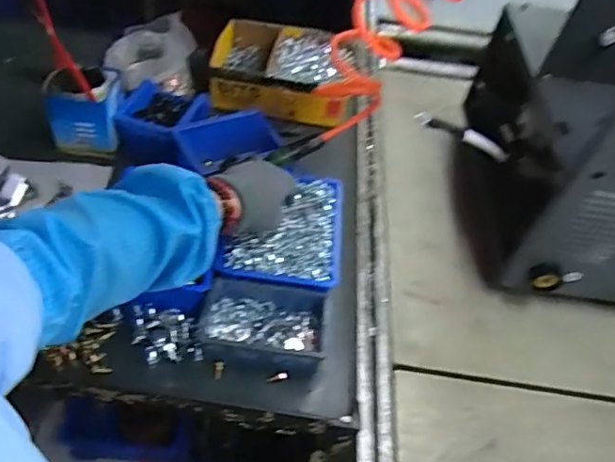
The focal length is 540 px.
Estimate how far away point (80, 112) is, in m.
0.777
